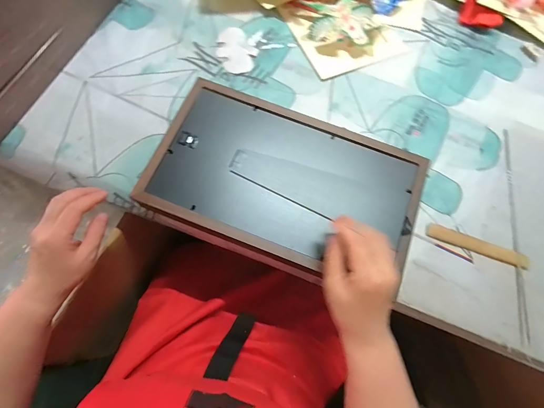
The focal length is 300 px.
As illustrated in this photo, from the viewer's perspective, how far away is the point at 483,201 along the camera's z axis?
0.442 m

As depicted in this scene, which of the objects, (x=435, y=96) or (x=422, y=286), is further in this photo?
(x=435, y=96)

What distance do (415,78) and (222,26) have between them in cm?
34.6

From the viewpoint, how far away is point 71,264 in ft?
1.103

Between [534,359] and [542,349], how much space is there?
1.6cm

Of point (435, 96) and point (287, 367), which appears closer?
point (287, 367)

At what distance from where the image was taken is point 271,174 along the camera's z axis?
1.305 ft

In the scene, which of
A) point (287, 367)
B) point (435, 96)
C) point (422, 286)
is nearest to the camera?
point (422, 286)

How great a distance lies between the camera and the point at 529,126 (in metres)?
0.494

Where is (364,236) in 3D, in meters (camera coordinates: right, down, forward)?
(0.095, 0.034, 0.307)

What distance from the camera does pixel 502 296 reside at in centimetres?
40.3

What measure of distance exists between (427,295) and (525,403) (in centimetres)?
36.2

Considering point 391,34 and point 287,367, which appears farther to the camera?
point 391,34

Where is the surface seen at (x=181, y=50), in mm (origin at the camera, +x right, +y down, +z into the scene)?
(-153, -262, 508)

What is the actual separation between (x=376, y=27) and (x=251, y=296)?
0.524 meters

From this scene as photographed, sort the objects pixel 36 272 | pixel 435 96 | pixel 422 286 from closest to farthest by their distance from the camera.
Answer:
1. pixel 36 272
2. pixel 422 286
3. pixel 435 96

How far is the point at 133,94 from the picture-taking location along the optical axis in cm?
48.0

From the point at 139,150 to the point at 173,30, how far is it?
0.771 feet

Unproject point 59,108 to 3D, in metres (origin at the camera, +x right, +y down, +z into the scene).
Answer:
(-0.329, -0.148, 0.462)

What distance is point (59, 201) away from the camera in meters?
0.341

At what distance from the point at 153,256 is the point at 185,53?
380 mm

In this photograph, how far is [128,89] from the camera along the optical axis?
0.482m

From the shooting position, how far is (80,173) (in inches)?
17.13
